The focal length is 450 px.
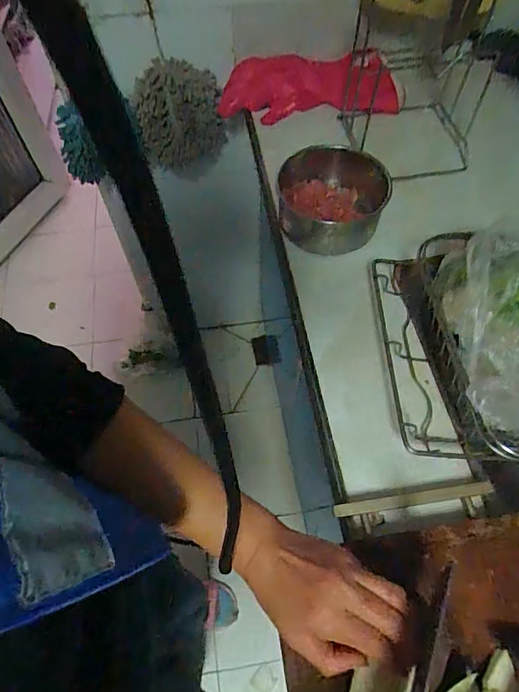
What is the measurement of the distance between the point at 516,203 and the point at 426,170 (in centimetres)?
15.2

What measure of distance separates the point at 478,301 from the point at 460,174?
1.068ft

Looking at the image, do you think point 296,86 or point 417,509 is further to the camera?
point 296,86

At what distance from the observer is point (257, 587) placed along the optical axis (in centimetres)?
33.0

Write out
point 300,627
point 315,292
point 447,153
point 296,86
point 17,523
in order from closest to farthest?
point 17,523 → point 300,627 → point 315,292 → point 447,153 → point 296,86

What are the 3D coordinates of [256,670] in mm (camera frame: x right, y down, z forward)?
(-7, 709, 982)

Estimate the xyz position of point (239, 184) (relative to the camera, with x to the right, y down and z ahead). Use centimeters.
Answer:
(-4.1, -32.8, 91.2)

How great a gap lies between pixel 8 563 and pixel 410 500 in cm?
33.5

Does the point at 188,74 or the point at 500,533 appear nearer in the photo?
the point at 500,533

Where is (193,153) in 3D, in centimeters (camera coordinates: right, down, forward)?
(-12.6, -36.6, 85.3)

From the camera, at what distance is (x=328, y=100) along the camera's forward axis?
2.319 ft

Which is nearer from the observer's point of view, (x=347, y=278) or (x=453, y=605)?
(x=453, y=605)

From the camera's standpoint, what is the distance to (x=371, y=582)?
31.3cm

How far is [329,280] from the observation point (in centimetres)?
55.0

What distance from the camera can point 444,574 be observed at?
0.368 meters

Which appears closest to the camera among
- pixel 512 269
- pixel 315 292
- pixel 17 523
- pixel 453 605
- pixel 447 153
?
pixel 17 523

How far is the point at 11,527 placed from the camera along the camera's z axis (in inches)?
7.03

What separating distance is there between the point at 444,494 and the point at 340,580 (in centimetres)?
15.4

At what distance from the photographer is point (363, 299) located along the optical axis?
53.8 cm

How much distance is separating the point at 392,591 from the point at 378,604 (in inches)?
0.60

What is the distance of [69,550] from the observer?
192 millimetres

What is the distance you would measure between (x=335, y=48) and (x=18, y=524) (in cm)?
108.0

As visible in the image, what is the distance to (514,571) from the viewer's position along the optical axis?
371mm
